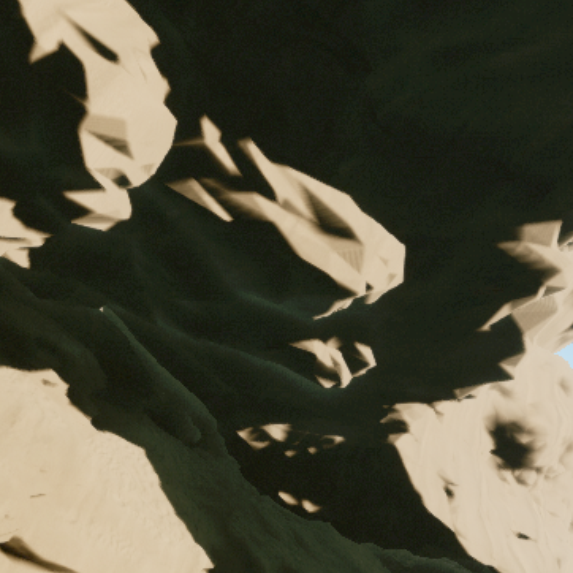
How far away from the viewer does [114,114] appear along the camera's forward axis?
10.0 metres

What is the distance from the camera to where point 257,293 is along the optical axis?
15539mm

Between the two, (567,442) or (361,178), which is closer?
(361,178)

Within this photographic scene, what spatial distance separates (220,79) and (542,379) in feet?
65.9

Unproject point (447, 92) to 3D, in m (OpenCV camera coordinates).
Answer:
(4.45, -5.44, 16.00)

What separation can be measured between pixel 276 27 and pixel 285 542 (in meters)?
18.4

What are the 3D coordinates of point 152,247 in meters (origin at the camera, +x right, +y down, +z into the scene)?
(-4.18, -1.14, 15.38)

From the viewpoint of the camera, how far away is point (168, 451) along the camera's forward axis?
19.7 m

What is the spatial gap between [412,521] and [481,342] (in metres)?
6.78

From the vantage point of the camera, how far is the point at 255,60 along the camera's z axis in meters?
14.6

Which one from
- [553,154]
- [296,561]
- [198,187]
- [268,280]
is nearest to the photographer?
[198,187]

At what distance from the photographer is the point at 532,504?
69.0 ft

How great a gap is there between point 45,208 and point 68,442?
6.33m

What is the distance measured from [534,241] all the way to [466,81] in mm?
5299

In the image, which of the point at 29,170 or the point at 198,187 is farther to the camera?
the point at 198,187

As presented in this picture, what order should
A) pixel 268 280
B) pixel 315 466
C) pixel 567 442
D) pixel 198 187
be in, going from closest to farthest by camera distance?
pixel 198 187 < pixel 268 280 < pixel 315 466 < pixel 567 442

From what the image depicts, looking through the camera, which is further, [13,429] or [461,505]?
[461,505]

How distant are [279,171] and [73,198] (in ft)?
17.7

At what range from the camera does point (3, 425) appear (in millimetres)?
11523

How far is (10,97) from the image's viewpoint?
9602mm

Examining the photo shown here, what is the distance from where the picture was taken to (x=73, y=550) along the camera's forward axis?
11256 millimetres

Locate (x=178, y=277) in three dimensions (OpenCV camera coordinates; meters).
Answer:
(-3.52, -0.22, 15.89)

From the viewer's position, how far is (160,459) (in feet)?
61.2
